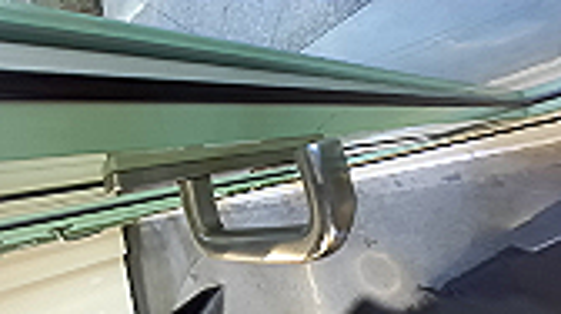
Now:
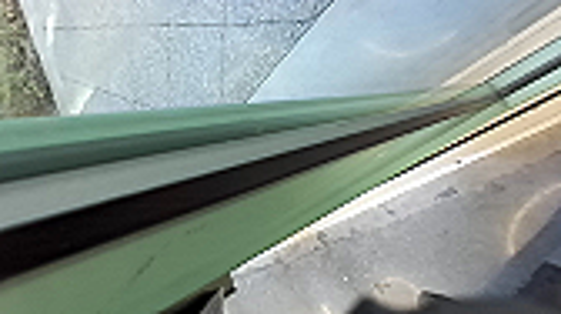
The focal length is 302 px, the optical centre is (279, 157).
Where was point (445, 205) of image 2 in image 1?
[447, 187]
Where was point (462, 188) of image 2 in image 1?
[467, 177]
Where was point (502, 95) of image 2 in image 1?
[525, 104]
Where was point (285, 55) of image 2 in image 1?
[345, 18]
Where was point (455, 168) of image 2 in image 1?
[467, 158]
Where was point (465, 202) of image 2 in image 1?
[465, 188]
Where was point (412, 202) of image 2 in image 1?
[419, 178]
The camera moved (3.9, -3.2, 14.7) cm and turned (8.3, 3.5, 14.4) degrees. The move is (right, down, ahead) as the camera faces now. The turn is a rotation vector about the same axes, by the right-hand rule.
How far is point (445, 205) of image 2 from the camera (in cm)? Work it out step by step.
In image 1: (447, 187)
Lens distortion: small
Corrected for the turn = (447, 187) rotated by (-8.3, -3.5, -14.4) degrees = (434, 190)
Disparity in y = 190 - 205 = -15 px
Pixels from centre = 190 - 157 = 33 px
Depth = (focal length × move down - pixels from centre × move ahead) / disparity = (302 × (-3.2) - 33 × 14.7) / (-15) = (-966.4 - 485.1) / (-15) = -1451.5 / (-15) = 96.8 cm
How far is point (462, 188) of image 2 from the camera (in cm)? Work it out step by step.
In image 1: (467, 177)
Lens distortion: small
Corrected for the turn = (467, 177) rotated by (-8.3, -3.5, -14.4) degrees = (448, 175)
Disparity in x = 448 - 462 = -14 px
Pixels from centre = 448 - 279 = 169 px
Depth = (focal length × move right - pixels from centre × move ahead) / disparity = (302 × 3.9 - 169 × 14.7) / (-14) = (1177.8 - 2484.3) / (-14) = -1306.5 / (-14) = 93.3 cm
